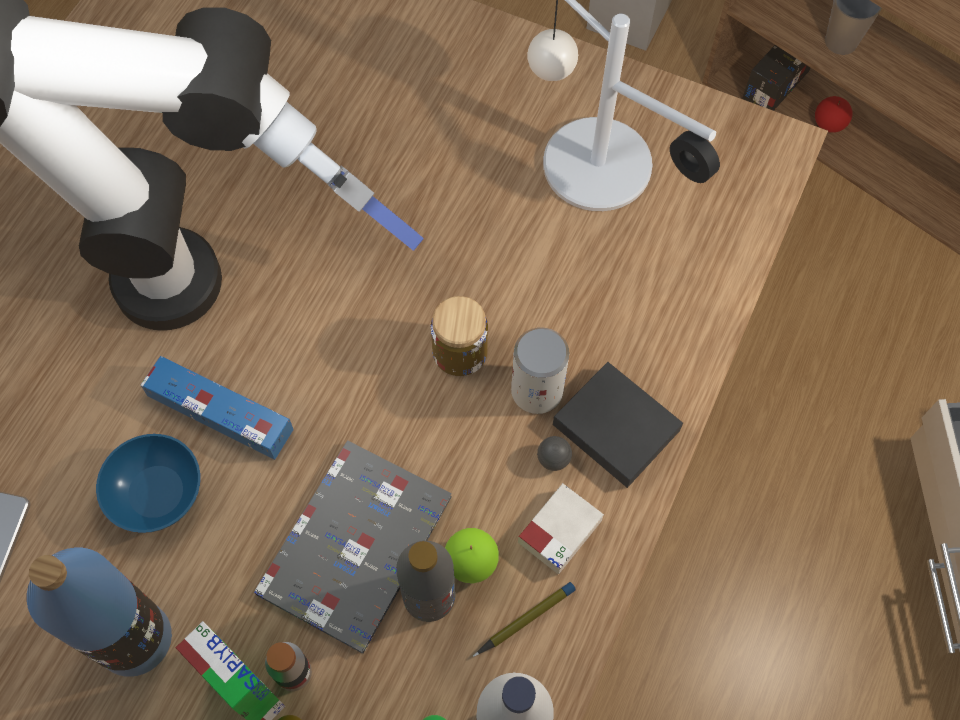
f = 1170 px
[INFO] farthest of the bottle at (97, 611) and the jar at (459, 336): the jar
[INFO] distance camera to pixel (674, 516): 2.1 meters
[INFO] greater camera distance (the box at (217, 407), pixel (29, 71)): the box at (217, 407)
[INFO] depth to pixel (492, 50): 1.7 meters
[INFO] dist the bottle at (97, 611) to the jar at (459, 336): 0.5 meters
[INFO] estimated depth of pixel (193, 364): 1.5 meters
